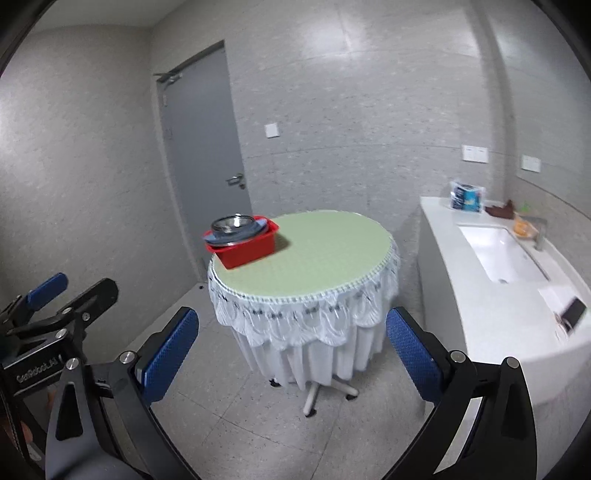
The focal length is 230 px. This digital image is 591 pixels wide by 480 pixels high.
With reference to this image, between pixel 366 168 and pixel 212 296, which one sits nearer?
pixel 212 296

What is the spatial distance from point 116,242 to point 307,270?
1.704m

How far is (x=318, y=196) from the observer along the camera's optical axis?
1435 millimetres

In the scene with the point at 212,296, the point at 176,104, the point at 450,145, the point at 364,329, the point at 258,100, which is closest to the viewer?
the point at 364,329

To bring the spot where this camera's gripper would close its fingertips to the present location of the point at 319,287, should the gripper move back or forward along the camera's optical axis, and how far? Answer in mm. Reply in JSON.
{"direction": "forward", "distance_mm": 392}

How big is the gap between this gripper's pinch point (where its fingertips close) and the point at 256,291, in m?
0.432

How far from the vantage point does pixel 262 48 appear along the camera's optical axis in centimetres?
111.5

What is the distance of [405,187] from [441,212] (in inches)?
11.05

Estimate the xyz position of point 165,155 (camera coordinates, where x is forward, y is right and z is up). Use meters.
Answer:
(1.812, -1.171, 0.819)

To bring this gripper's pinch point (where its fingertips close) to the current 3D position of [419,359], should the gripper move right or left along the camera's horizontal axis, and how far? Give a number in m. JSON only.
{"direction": "right", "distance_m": 0.055}

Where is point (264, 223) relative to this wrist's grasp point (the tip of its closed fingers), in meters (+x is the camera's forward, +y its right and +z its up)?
(0.565, -0.079, 0.093)

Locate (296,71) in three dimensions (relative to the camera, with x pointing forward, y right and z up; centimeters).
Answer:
(112.4, 3.9, 105.4)

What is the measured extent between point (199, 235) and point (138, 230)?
23.77 inches

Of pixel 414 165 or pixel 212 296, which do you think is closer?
pixel 212 296

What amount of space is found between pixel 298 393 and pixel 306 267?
92.8 centimetres

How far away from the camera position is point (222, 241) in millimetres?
632

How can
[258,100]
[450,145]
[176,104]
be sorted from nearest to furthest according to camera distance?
[450,145]
[258,100]
[176,104]

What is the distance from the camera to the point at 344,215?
2.966 ft

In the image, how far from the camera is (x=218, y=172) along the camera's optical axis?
1702mm

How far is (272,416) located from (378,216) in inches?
51.88

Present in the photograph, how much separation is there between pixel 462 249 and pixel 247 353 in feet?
2.811

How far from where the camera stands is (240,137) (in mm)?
1449

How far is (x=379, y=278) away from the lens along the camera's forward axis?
1.759 feet

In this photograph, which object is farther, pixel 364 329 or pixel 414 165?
pixel 414 165

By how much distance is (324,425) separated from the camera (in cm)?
89.0

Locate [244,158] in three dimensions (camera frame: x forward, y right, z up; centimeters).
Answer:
(150.8, -31.9, 58.7)

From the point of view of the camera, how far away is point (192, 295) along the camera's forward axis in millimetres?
2095
